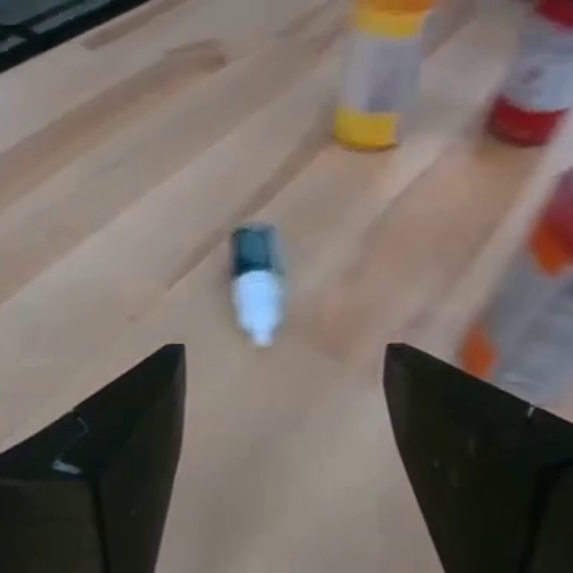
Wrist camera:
(1) If the yellow bottle @ (382, 64) and the red bottle @ (570, 24) swapped places, on which side of the red bottle @ (570, 24) would the yellow bottle @ (382, 64) then be in the image, right or left?
Solution: Right
(2) If we want the red bottle @ (570, 24) and the yellow bottle @ (382, 64) less likely to touch, which way should the yellow bottle @ (382, 64) be nudged sideways in the picture, left or right?
Solution: Left
